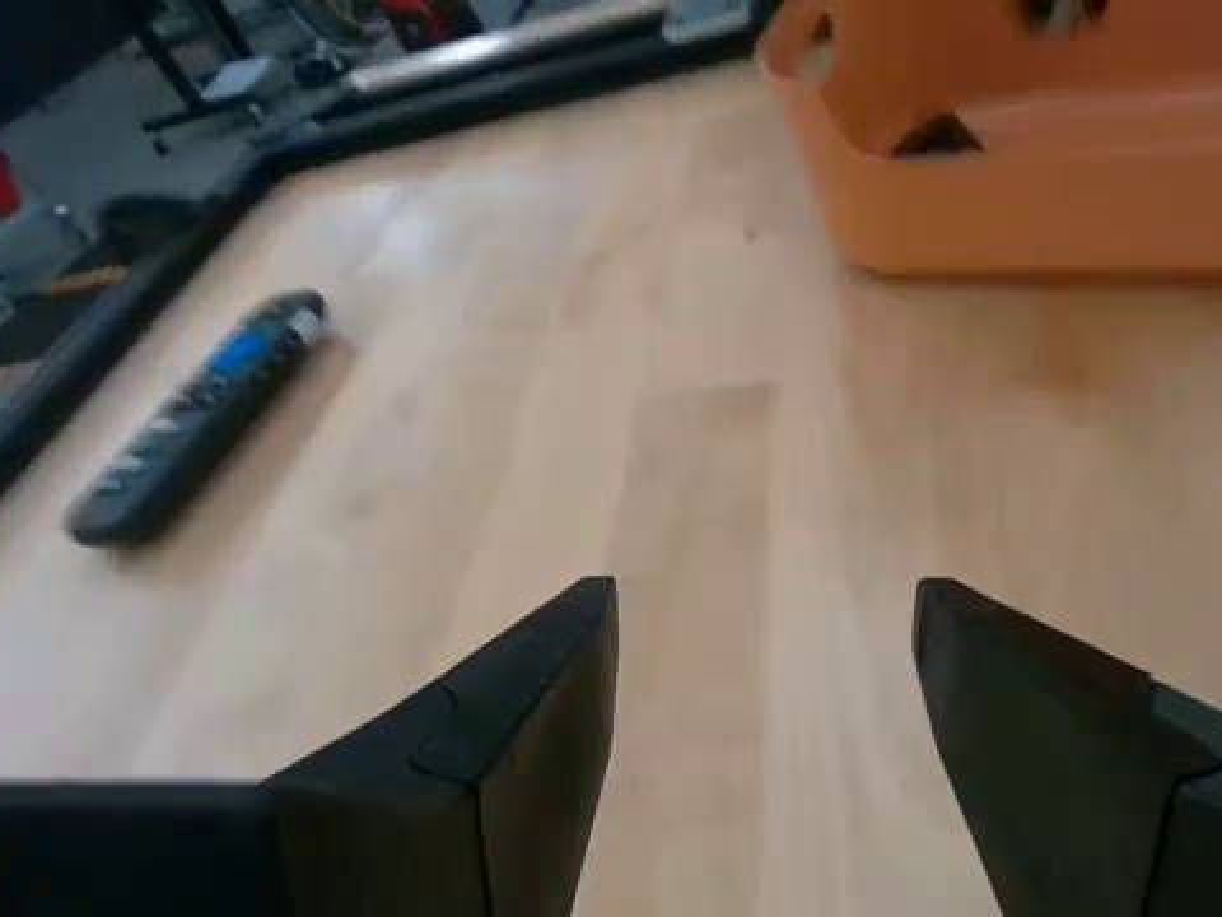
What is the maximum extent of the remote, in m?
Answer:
around 0.135 m
